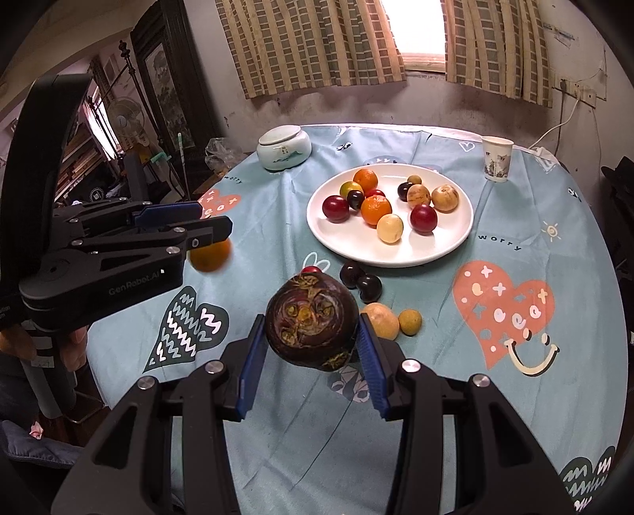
Work out how far the spot at (x=242, y=248) is from the camera's viewpoint. Reply in plain English.
It's 0.395 m away.

Between the spot at (x=347, y=132) and the spot at (x=254, y=210), how far is it? Reply in plain English.
About 0.376 m.

Which object, the spot at (x=254, y=210) or the spot at (x=325, y=263), has more distance to the camera? Reply in plain English.
The spot at (x=254, y=210) is further away.

How much distance lies between the spot at (x=386, y=213) and the spot at (x=325, y=263), point to point? Reply in plain English.
Somewhere around 0.112 m.

The spot at (x=386, y=213) or the spot at (x=347, y=132), farther from camera? Reply in plain English.
the spot at (x=347, y=132)

How far back from the lens is the spot at (x=169, y=187)? Reply in plain English.
It's roughly 2.282 m from the lens.

Tell me how far it is between the spot at (x=242, y=248) and the spot at (x=169, y=187). Reply in plain English.
roughly 2.525 m

